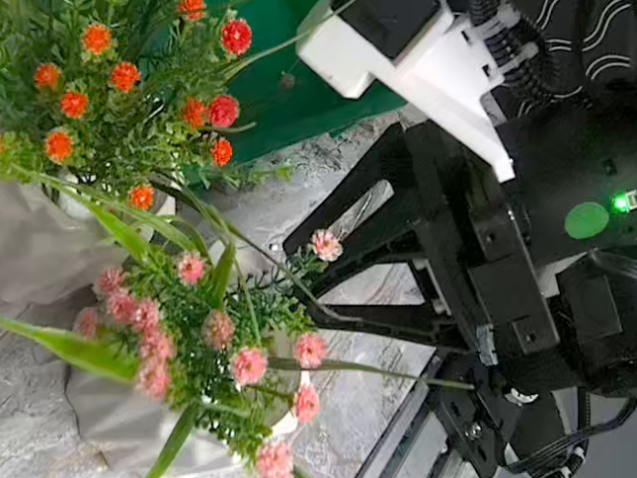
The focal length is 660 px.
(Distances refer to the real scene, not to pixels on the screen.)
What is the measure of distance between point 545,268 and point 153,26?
0.167 m

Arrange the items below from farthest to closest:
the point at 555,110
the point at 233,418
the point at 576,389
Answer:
1. the point at 576,389
2. the point at 555,110
3. the point at 233,418

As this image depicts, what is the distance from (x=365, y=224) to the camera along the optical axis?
10.28 inches

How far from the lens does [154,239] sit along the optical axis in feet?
0.842

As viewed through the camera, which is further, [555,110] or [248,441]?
[555,110]

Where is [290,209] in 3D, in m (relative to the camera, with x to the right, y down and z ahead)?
(-0.021, -0.020, 0.452)

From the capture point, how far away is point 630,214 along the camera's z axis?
252 mm

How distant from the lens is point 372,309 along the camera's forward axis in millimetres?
292

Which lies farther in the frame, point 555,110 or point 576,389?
point 576,389

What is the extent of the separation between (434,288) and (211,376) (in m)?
0.107

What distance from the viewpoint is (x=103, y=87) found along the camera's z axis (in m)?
0.214

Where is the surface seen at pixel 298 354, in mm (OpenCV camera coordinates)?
(-7, 33, 212)

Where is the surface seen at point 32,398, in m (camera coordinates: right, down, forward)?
(-0.131, 0.067, 0.293)

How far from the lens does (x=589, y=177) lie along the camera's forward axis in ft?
0.815

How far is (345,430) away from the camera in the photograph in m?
0.424

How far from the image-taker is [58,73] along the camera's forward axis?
200 mm

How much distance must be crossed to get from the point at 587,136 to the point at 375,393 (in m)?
0.250

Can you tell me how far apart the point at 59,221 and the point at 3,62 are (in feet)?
0.211

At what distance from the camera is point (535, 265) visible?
261 mm

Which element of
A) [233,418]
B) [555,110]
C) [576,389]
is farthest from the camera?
[576,389]

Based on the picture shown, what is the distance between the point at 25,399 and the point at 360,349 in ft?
0.759

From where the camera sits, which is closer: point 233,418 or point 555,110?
point 233,418

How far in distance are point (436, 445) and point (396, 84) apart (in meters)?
0.311
